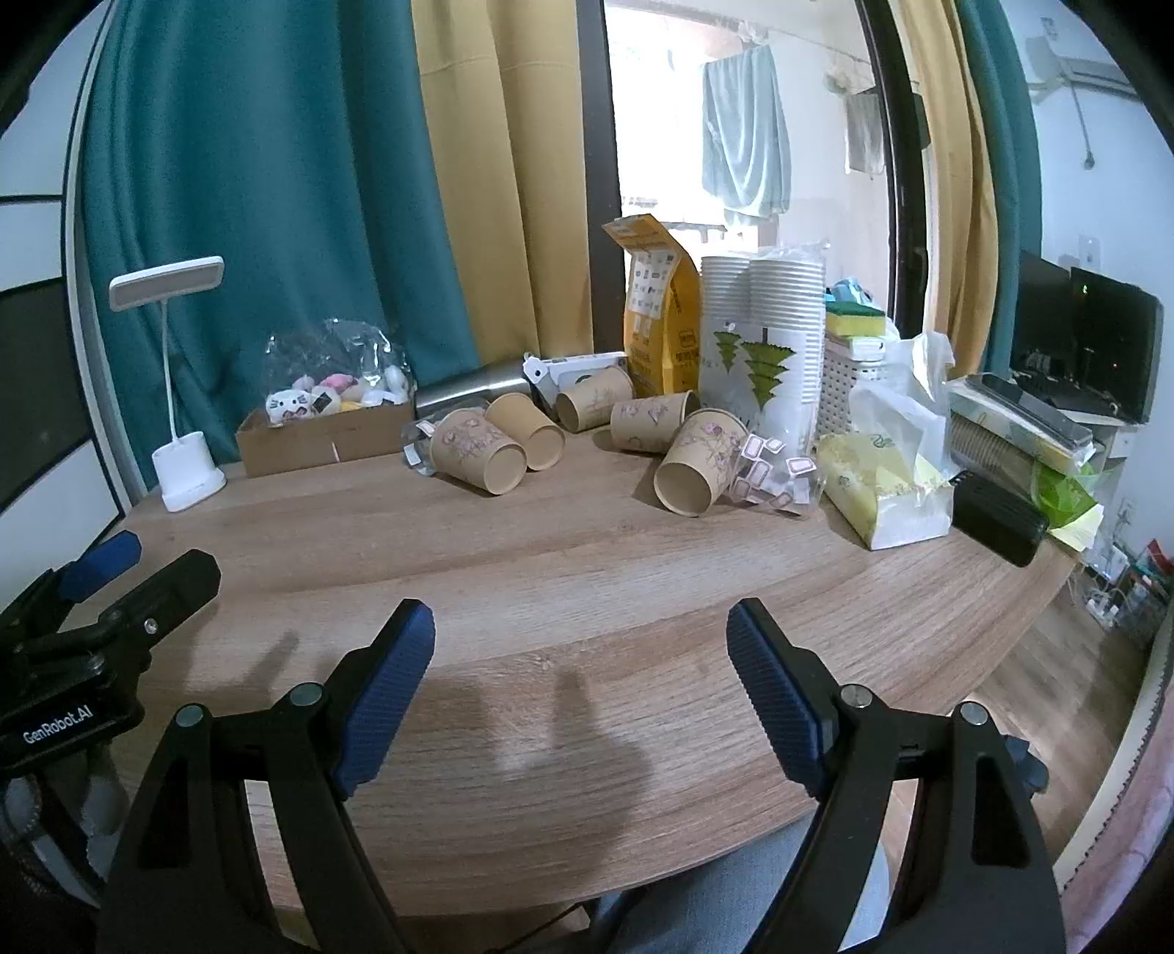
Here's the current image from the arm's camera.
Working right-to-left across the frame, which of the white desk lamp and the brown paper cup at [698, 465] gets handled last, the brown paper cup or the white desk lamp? The white desk lamp.
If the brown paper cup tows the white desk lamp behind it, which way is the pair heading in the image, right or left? Right.
